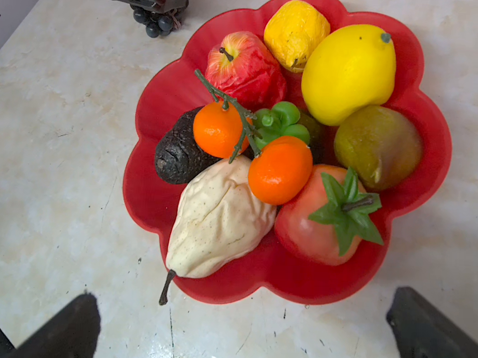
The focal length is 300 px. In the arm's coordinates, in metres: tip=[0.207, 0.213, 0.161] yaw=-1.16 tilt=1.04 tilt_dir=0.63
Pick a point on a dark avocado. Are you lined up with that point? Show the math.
Dark avocado: pixel (176, 157)
Spot straight below the gripper: (320, 323)
Offset right in the picture ≈ -0.086 m
Offset up in the picture ≈ 0.102 m
Picture right, in the arm's axes = (cos(yaw), sin(yaw)) = (cos(-1.16), sin(-1.16)) = (0.399, -0.917)
Picture up, in the arm's axes = (-sin(yaw), cos(yaw)) = (0.917, 0.399)
Move = offset right × picture right + offset up × picture up = -0.086 × (0.399, -0.917) + 0.102 × (0.917, 0.399) = (0.059, 0.120) m
Goal = tip + move = (0.207, 0.213) + (0.059, 0.120) = (0.266, 0.333) m
Distance to move = √(0.059² + 0.120²) = 0.134 m
Lined up (within 0.02 m)? 0.134 ≥ 0.02, so no
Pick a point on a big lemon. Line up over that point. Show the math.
Big lemon: pixel (346, 72)
Spot straight below the gripper: (320, 323)
Offset right in the picture ≈ 0.045 m
Offset up in the picture ≈ 0.136 m
Picture right, in the arm's axes = (cos(yaw), sin(yaw)) = (cos(-1.16), sin(-1.16)) = (0.399, -0.917)
Picture up, in the arm's axes = (-sin(yaw), cos(yaw)) = (0.917, 0.399)
Move = offset right × picture right + offset up × picture up = 0.045 × (0.399, -0.917) + 0.136 × (0.917, 0.399) = (0.143, 0.013) m
Goal = tip + move = (0.207, 0.213) + (0.143, 0.013) = (0.350, 0.226) m
Distance to move = √(0.143² + 0.013²) = 0.144 m
Lined up already (within 0.02 m)? 0.144 ≥ 0.02, so no
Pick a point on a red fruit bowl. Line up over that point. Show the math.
Red fruit bowl: pixel (151, 199)
Spot straight below the gripper: (320, 323)
Offset right in the picture ≈ -0.125 m
Offset up in the picture ≈ 0.084 m
Picture right, in the arm's axes = (cos(yaw), sin(yaw)) = (cos(-1.16), sin(-1.16)) = (0.399, -0.917)
Picture up, in the arm's axes = (-sin(yaw), cos(yaw)) = (0.917, 0.399)
Move = offset right × picture right + offset up × picture up = -0.125 × (0.399, -0.917) + 0.084 × (0.917, 0.399) = (0.027, 0.148) m
Goal = tip + move = (0.207, 0.213) + (0.027, 0.148) = (0.234, 0.361) m
Distance to move = √(0.027² + 0.148²) = 0.150 m
Lined up already (within 0.02 m)? 0.150 ≥ 0.02, so no
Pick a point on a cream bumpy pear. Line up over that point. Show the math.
Cream bumpy pear: pixel (217, 222)
Spot straight below the gripper: (320, 323)
Offset right in the picture ≈ -0.051 m
Offset up in the picture ≈ 0.052 m
Picture right, in the arm's axes = (cos(yaw), sin(yaw)) = (cos(-1.16), sin(-1.16)) = (0.399, -0.917)
Picture up, in the arm's axes = (-sin(yaw), cos(yaw)) = (0.917, 0.399)
Move = offset right × picture right + offset up × picture up = -0.051 × (0.399, -0.917) + 0.052 × (0.917, 0.399) = (0.027, 0.068) m
Goal = tip + move = (0.207, 0.213) + (0.027, 0.068) = (0.234, 0.281) m
Distance to move = √(0.027² + 0.068²) = 0.073 m
Lined up already (within 0.02 m)? 0.073 ≥ 0.02, so no
